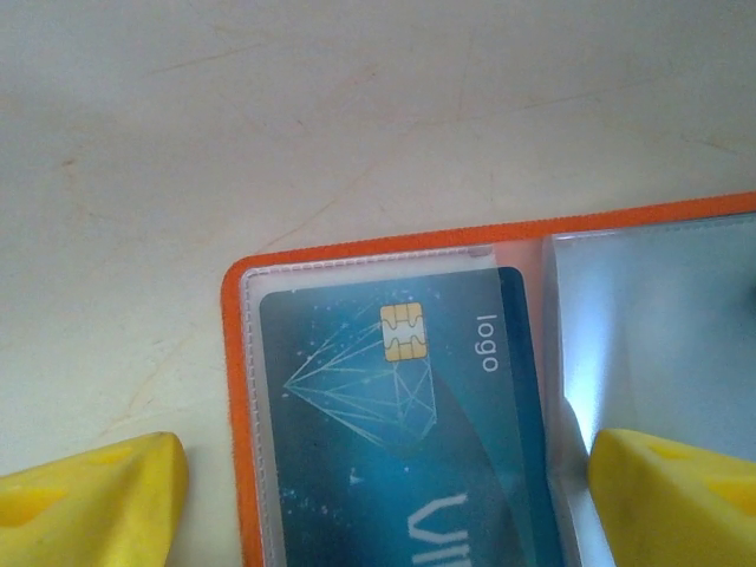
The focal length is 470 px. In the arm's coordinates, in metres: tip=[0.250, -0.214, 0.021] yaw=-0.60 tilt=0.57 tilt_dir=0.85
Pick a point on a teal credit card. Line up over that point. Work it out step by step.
Teal credit card: at (408, 425)
Where the gripper would land: (385, 452)
Offset right in the image ≈ 0.005 m
Offset up in the image ≈ 0.005 m
Image right, in the arm's axes = (cos(yaw), sin(yaw)) = (cos(-0.60), sin(-0.60)) = (0.825, -0.565)
Image up, in the arm's axes = (-sin(yaw), cos(yaw)) = (0.565, 0.825)
Move = offset right × image right + offset up × image up = 0.005 × (0.825, -0.565) + 0.005 × (0.565, 0.825) = (0.007, 0.001) m
New position = tip + move = (0.250, -0.214) + (0.007, 0.001) = (0.257, -0.213) m
Distance to move = √(0.007² + 0.001²) = 0.007 m
Lined up before the move (within 0.02 m)? 0.007 < 0.02, so yes
